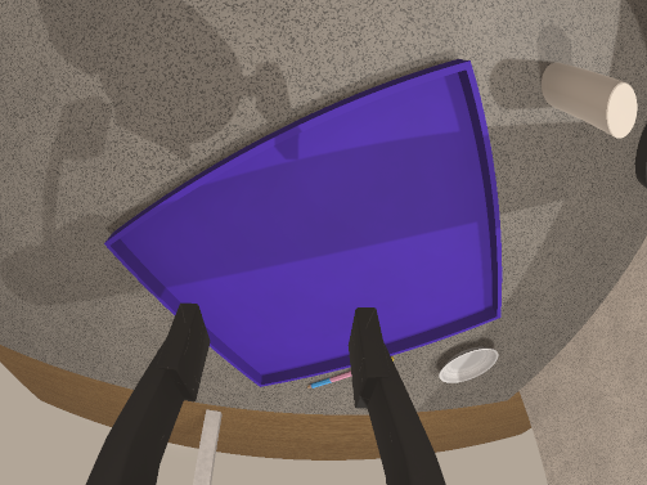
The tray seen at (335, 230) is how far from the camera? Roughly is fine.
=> 0.24 m
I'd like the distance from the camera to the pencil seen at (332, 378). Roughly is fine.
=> 0.38 m
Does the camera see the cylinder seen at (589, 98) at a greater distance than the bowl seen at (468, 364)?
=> no
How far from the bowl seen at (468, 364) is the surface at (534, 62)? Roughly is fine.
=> 0.38 m
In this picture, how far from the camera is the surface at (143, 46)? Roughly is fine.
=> 0.15 m
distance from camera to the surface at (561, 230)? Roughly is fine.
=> 0.25 m
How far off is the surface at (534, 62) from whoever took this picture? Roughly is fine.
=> 0.16 m
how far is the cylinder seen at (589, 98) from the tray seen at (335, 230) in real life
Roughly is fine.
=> 0.21 m
